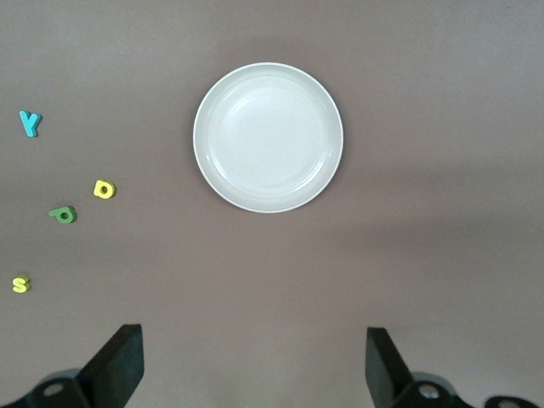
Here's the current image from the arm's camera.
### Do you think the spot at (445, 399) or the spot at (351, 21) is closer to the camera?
the spot at (445, 399)

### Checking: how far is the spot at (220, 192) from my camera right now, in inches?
~20.7 in

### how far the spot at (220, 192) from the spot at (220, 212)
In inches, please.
~1.7 in

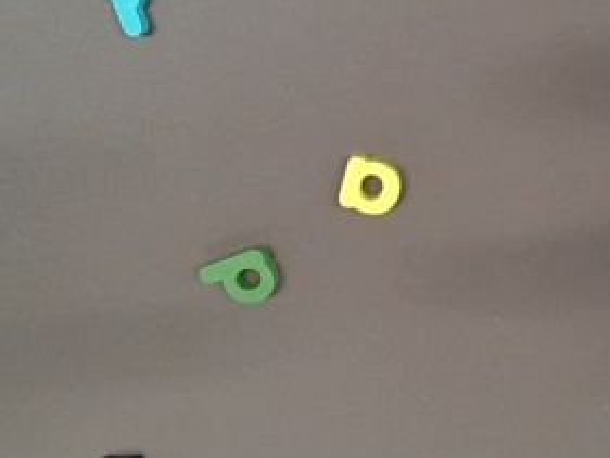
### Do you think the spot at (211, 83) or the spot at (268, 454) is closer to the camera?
the spot at (211, 83)

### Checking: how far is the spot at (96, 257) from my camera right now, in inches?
~16.3 in

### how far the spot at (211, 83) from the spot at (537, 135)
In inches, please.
~5.6 in

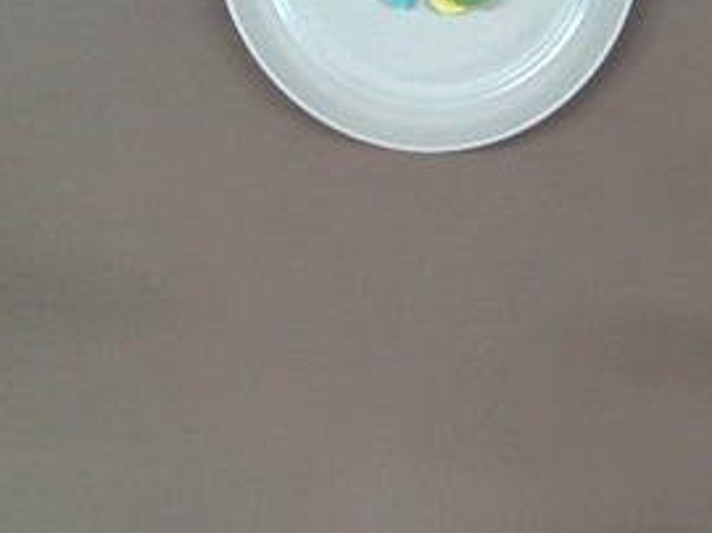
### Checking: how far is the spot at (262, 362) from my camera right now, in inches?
~23.0 in

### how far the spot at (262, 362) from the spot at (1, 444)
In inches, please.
~6.7 in

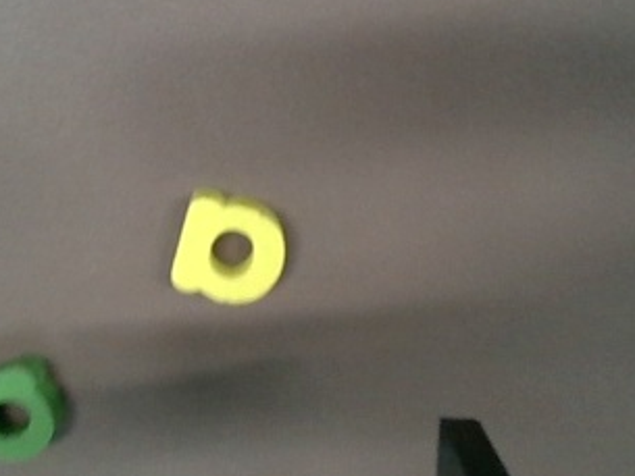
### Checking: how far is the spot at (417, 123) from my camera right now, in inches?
~7.4 in

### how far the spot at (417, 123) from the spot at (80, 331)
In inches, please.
~3.9 in

